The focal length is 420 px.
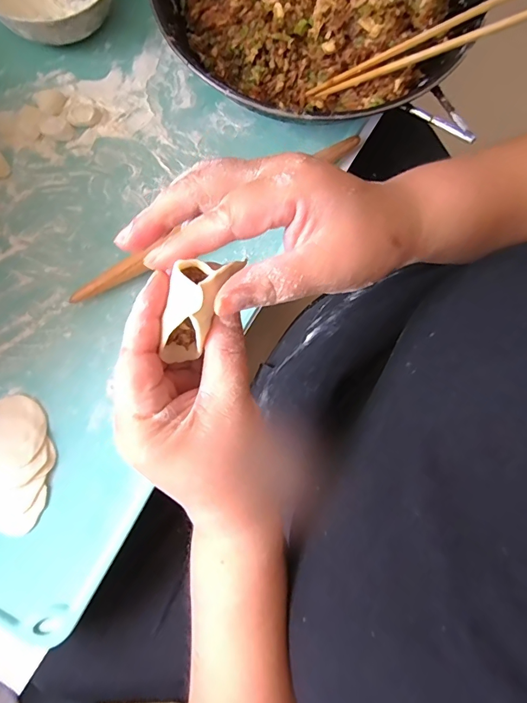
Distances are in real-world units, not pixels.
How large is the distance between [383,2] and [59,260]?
15.38 inches

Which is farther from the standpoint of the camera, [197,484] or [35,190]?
[35,190]

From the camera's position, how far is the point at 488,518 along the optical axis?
6.65 inches

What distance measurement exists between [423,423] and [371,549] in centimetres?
5.7

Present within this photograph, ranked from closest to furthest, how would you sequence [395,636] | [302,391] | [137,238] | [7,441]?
1. [395,636]
2. [137,238]
3. [302,391]
4. [7,441]

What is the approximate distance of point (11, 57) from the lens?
0.418 metres

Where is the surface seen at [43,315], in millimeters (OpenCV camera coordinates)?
(-212, -36, 395)

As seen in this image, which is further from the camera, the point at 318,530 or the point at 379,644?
the point at 318,530

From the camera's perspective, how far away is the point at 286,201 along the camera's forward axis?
0.576 feet

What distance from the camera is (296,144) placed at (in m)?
0.444

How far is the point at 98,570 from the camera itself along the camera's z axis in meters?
0.378

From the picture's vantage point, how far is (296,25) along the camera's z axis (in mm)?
373

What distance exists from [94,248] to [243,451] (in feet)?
0.987

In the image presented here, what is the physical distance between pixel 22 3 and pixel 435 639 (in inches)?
24.81

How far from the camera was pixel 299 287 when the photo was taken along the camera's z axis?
0.610ft

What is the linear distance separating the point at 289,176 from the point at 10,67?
1.459ft

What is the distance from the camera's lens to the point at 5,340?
0.389 m

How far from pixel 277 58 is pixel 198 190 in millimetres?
293

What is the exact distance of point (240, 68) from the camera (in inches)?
15.75

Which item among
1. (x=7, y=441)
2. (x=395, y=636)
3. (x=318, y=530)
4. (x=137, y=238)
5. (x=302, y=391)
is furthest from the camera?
(x=7, y=441)

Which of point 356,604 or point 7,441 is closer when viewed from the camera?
point 356,604

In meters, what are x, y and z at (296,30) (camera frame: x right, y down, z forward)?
(0.032, -0.310, 0.376)

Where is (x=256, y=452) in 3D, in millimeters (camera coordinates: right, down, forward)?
(-4, 43, 194)
